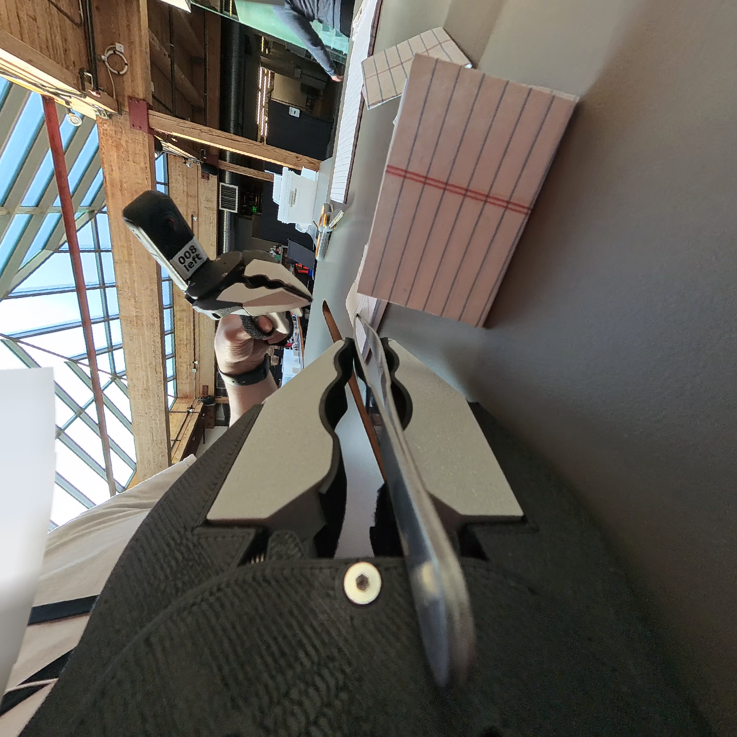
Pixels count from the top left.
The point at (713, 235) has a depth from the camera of 5 cm.
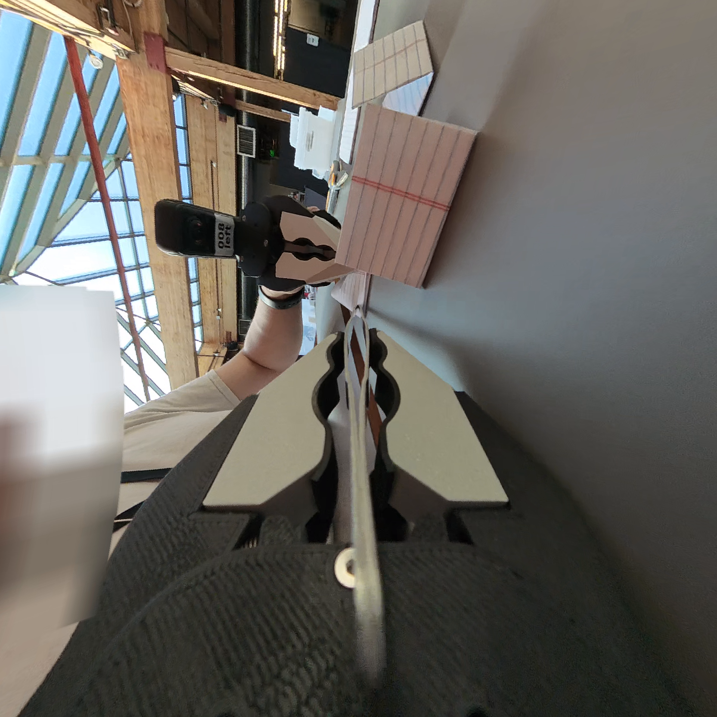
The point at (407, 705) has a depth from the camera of 4 cm.
